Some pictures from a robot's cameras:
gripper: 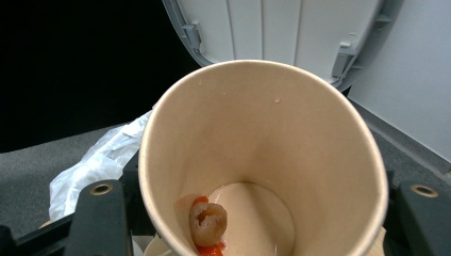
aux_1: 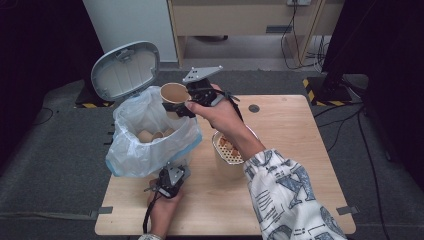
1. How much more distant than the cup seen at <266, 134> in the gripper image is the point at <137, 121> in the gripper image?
about 9.7 centimetres
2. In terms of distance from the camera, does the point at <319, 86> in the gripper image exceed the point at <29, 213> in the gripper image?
no
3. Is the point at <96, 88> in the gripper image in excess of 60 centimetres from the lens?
yes
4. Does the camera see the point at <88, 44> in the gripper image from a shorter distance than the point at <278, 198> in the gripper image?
no
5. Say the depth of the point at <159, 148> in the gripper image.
about 8.2 centimetres
